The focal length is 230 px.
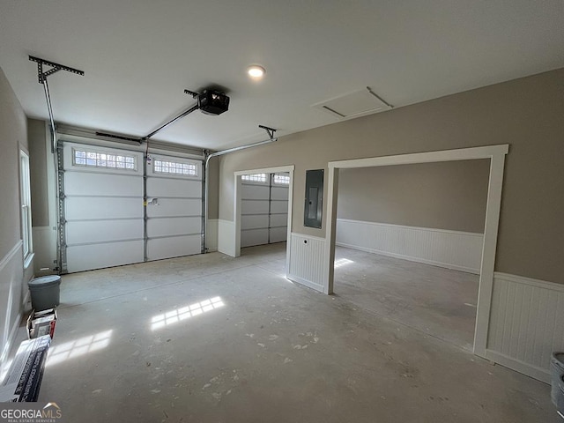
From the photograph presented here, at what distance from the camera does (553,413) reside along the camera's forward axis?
171cm

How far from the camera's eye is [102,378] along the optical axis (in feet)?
6.26

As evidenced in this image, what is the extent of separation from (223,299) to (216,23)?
3241 millimetres

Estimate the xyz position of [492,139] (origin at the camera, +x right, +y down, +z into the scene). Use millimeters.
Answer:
(2092, -715, 2289)

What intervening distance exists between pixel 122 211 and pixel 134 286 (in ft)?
6.21

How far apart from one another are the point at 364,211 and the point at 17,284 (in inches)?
280

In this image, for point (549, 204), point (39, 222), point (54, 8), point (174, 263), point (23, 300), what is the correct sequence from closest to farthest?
point (54, 8) → point (549, 204) → point (23, 300) → point (39, 222) → point (174, 263)

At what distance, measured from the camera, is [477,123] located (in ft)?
7.79

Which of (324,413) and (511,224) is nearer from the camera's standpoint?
(324,413)

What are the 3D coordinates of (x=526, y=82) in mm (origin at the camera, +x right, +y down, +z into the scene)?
(2235, -1180, 2102)

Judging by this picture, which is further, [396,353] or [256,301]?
[256,301]

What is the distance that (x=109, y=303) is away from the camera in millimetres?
3213

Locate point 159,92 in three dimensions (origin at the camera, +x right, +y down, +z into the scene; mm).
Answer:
(-1420, -1390, 2676)

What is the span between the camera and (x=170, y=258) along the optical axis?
18.4 ft

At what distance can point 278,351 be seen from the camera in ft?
7.59

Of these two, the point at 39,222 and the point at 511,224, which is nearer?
the point at 511,224

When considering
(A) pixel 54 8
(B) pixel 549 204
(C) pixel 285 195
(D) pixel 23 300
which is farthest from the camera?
(C) pixel 285 195

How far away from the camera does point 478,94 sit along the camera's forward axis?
7.72ft

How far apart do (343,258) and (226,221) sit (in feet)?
10.7

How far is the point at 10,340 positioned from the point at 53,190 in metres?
2.87

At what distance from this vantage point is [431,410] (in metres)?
1.71

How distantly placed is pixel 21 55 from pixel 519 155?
15.0 ft

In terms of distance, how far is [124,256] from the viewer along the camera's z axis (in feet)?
16.3
